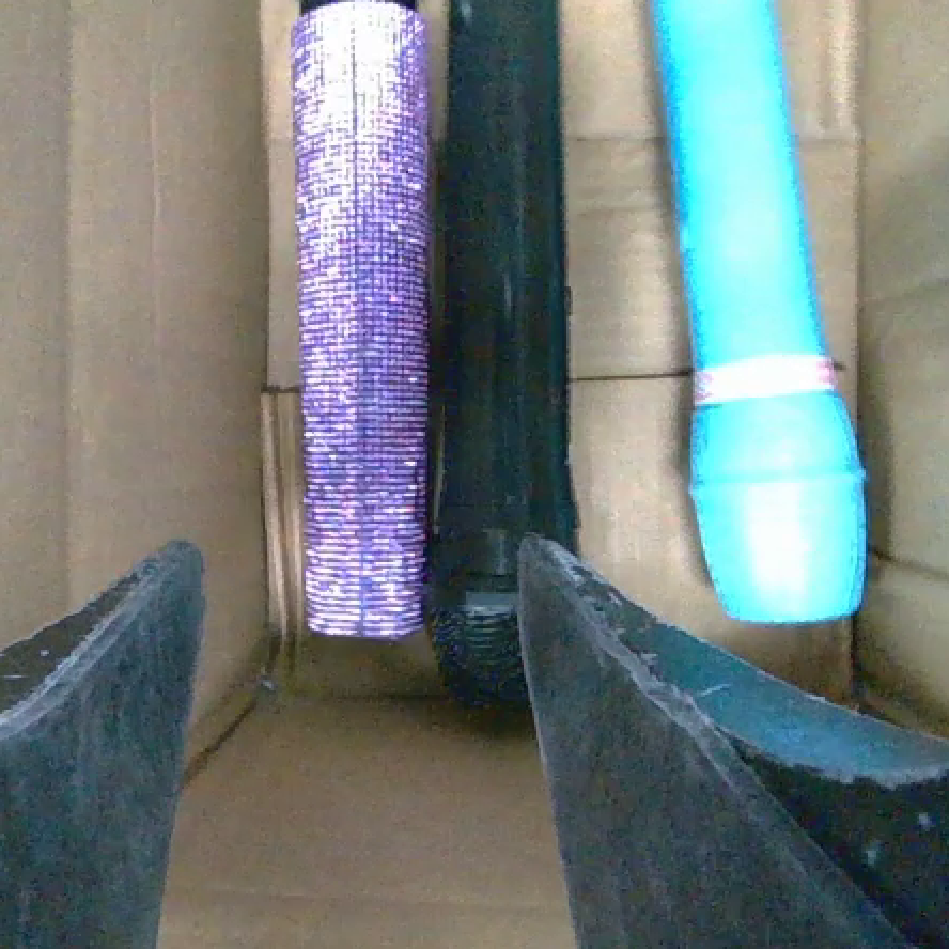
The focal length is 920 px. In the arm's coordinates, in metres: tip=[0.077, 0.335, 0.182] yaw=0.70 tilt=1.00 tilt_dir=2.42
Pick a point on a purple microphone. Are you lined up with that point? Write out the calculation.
Purple microphone: at (362, 300)
Spot straight below the gripper: (448, 552)
Error right in the image ≈ -0.023 m
Error up in the image ≈ 0.070 m
Image right, in the arm's axes = (cos(yaw), sin(yaw)) = (cos(0.70), sin(0.70)) = (0.765, 0.644)
Image up, in the arm's axes = (-sin(yaw), cos(yaw)) = (-0.644, 0.765)
Move = error right * image right + error up * image up = -0.023 * (0.765, 0.644) + 0.070 * (-0.644, 0.765) = (-0.063, 0.039) m
New position = tip + move = (0.077, 0.335) + (-0.063, 0.039) = (0.014, 0.374) m
Distance to move = sqrt((-0.063)^2 + 0.039^2) = 0.074 m
Lined up (within 0.02 m)? 0.074 >= 0.02, so no
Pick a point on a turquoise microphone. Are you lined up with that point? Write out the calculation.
Turquoise microphone: at (753, 321)
Spot straight below the gripper: (448, 552)
Error right in the image ≈ 0.083 m
Error up in the image ≈ 0.062 m
Image right, in the arm's axes = (cos(yaw), sin(yaw)) = (cos(0.70), sin(0.70)) = (0.765, 0.644)
Image up, in the arm's axes = (-sin(yaw), cos(yaw)) = (-0.644, 0.765)
Move = error right * image right + error up * image up = 0.083 * (0.765, 0.644) + 0.062 * (-0.644, 0.765) = (0.024, 0.101) m
New position = tip + move = (0.077, 0.335) + (0.024, 0.101) = (0.101, 0.436) m
Distance to move = sqrt(0.024^2 + 0.101^2) = 0.104 m
Lined up (within 0.02 m)? 0.104 >= 0.02, so no
